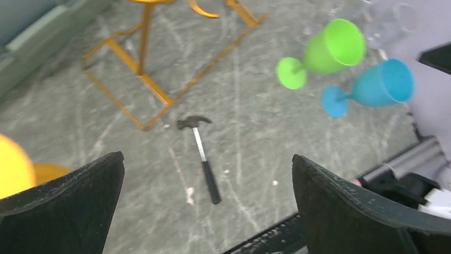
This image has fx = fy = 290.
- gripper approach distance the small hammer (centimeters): 26.3
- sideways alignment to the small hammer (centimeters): left 4.8
